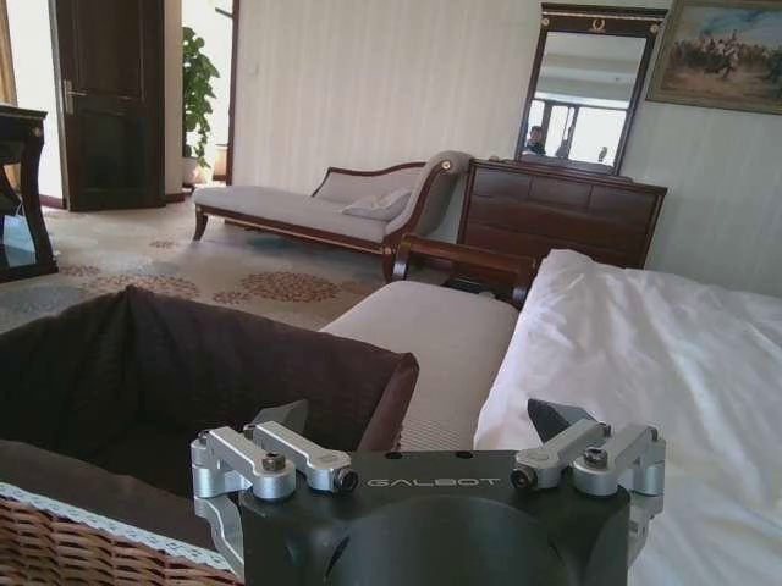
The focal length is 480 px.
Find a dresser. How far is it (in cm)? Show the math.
Location: (526, 210)
Opposite edges: (464, 200), (654, 229)
Span in pixels = sqrt((654 - 464)^2 + (229 - 200)^2) = 192 px
Physical span ≈ 113.3 cm
Depth = focal length * physical span / span in pixels = 480 * 113.3 / 192 = 283.2 cm
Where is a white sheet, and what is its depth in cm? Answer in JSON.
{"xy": [672, 353], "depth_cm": 83.1}
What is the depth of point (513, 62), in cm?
323.4
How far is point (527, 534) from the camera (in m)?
0.114
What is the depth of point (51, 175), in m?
3.652
